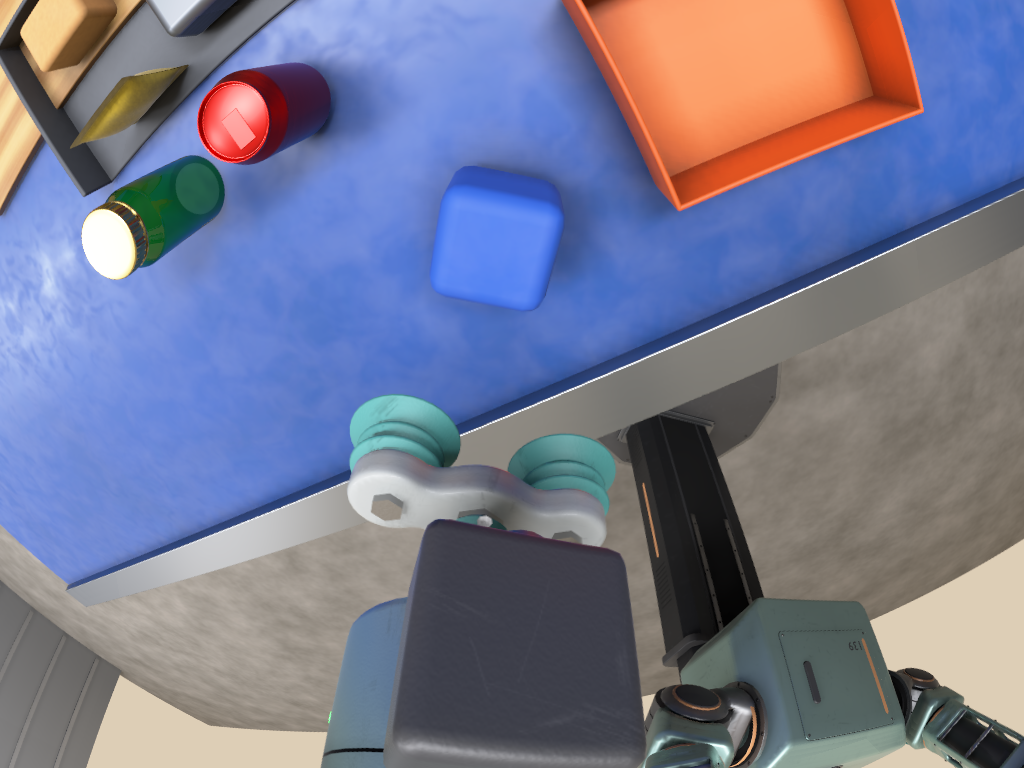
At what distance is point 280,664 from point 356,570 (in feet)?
5.575

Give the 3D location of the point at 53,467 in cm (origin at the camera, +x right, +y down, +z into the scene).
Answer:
(-76.2, 13.9, 63.1)

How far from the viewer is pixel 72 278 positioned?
43.5 cm

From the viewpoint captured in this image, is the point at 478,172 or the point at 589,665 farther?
the point at 478,172

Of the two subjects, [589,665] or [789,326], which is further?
[789,326]

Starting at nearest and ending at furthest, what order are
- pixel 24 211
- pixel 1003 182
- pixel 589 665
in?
pixel 589 665
pixel 1003 182
pixel 24 211

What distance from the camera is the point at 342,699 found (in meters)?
0.079

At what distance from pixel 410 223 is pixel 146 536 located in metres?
0.728

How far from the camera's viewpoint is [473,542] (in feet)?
0.235

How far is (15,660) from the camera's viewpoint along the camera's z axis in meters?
2.976

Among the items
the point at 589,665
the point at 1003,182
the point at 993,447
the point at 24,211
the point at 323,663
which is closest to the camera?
the point at 589,665

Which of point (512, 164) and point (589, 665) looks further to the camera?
point (512, 164)

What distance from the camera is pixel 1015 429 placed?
67.69 inches

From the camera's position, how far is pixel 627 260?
0.429m

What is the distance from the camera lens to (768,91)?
0.331m

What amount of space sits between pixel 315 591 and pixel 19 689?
4285 mm

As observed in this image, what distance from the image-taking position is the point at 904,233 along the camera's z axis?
387 mm

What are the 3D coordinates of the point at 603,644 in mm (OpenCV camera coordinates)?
(12, 35, 64)

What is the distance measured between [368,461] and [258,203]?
372mm

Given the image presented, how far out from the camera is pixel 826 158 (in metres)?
0.361

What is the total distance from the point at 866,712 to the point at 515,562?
0.811 meters

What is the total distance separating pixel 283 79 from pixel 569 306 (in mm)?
296

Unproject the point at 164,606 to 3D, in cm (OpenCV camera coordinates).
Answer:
(-235.3, 150.6, 279.0)
